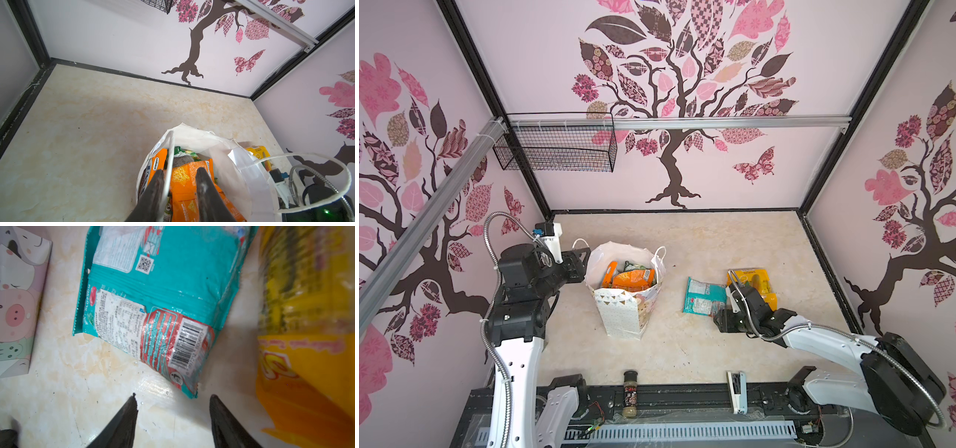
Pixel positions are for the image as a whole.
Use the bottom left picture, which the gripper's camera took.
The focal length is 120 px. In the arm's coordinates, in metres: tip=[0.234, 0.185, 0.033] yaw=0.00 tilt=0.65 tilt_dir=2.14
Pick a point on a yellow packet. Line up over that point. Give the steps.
Yellow packet: at (307, 351)
Going straight down, the gripper lands at: (180, 390)
Offset right in the picture ≈ 0.066 m
Offset up in the picture ≈ 0.040 m
Picture right, in the arm's axes = (cos(yaw), sin(yaw)) = (cos(0.00), sin(0.00)) = (1.000, 0.000)
Picture up, in the arm's axes = (-sin(yaw), cos(yaw)) = (0.000, 1.000)
Move = offset right × picture right + offset up × picture up = 0.066 × (1.000, 0.000) + 0.040 × (0.000, 1.000) = (0.066, 0.040) m
Target = tip + move = (0.234, 0.185) + (0.066, 0.040) = (0.300, 0.225) m
Distance to move = √(0.066² + 0.040²) = 0.077 m
Lined up already (within 0.02 m)? 0.077 ≥ 0.02, so no
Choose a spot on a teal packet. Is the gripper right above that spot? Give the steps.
Teal packet: at (163, 293)
Going straight down, the gripper lands at: (180, 390)
Offset right in the picture ≈ -0.002 m
Offset up in the picture ≈ 0.076 m
Picture right, in the arm's axes = (cos(yaw), sin(yaw)) = (cos(0.00), sin(0.00)) = (1.000, 0.000)
Picture up, in the arm's axes = (-sin(yaw), cos(yaw)) = (0.000, 1.000)
Move = offset right × picture right + offset up × picture up = -0.002 × (1.000, 0.000) + 0.076 × (0.000, 1.000) = (-0.002, 0.076) m
Target = tip + move = (0.234, 0.185) + (-0.002, 0.076) = (0.232, 0.261) m
Distance to move = √((-0.002)² + 0.076²) = 0.076 m
Lined up (within 0.02 m)? 0.076 ≥ 0.02, so no
